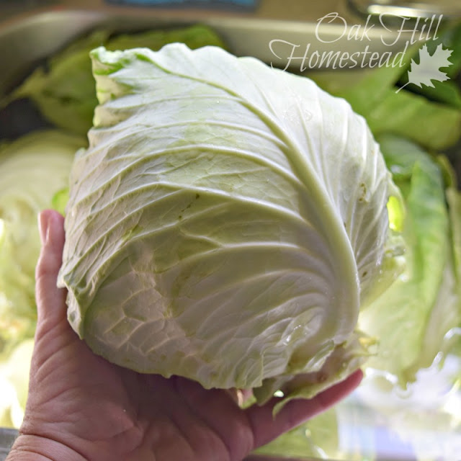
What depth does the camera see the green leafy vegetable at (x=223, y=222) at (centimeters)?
33.5 cm.

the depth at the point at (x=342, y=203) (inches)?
Maybe 13.8 in.

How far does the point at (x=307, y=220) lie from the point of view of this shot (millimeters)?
It's roughly 342 mm from the lens.

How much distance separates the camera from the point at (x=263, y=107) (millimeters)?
Somewhere near 349 mm.

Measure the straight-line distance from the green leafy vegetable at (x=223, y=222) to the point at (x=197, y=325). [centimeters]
My estimate is 5.0 cm.

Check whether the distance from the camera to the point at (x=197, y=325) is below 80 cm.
Yes

